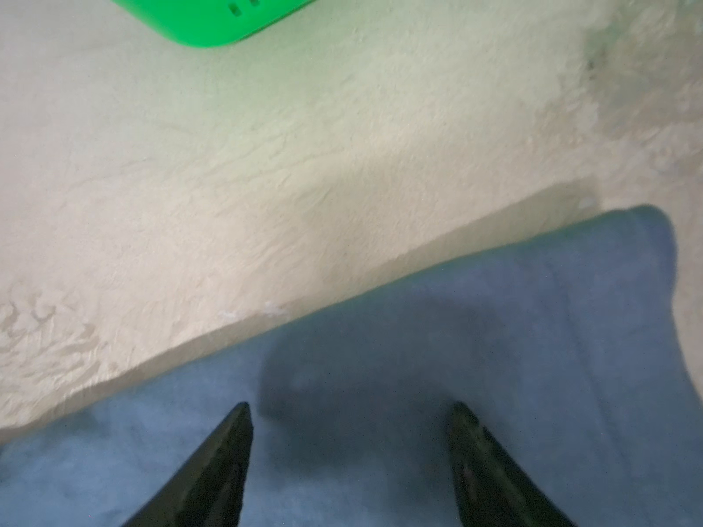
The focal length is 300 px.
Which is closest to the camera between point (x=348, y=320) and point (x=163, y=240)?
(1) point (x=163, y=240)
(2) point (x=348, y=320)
2
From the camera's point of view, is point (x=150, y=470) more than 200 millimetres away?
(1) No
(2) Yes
1
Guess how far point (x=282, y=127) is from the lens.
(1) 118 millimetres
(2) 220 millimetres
1
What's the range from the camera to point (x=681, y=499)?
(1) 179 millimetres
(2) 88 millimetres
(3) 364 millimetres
2
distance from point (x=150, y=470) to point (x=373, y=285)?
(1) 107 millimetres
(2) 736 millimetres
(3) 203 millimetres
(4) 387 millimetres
1
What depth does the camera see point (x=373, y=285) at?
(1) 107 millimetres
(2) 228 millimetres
1
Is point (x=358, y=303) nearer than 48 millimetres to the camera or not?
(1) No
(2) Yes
1
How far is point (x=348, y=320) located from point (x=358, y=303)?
7 millimetres
